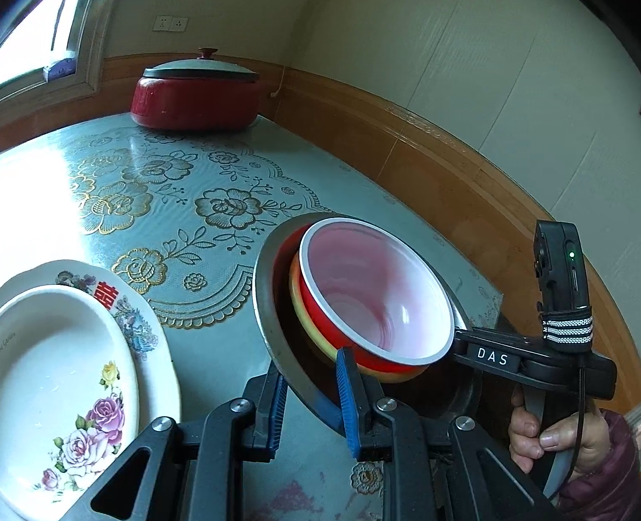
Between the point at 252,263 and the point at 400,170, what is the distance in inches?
45.09

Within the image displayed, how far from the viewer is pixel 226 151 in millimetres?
430

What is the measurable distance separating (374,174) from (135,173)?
118.0 centimetres

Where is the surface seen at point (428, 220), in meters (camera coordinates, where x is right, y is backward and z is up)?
(0.524, -1.173, 0.203)

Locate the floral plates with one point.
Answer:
(60, 380)

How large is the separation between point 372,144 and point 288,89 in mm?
734

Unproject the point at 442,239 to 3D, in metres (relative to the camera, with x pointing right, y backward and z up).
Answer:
(0.238, -0.468, 0.044)

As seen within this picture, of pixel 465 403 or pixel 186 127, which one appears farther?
pixel 186 127

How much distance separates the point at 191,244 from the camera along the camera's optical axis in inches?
9.29

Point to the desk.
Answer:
[212,364]

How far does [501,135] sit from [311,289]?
117.8 centimetres

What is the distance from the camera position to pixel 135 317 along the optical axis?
0.122 metres

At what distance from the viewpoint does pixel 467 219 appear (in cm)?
103.7

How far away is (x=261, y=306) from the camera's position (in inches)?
4.57

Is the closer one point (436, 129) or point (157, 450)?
point (157, 450)

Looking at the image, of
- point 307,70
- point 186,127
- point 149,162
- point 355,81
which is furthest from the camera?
point 307,70

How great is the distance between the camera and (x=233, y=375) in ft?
0.527

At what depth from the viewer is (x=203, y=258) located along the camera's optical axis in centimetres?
22.8

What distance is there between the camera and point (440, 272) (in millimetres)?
368
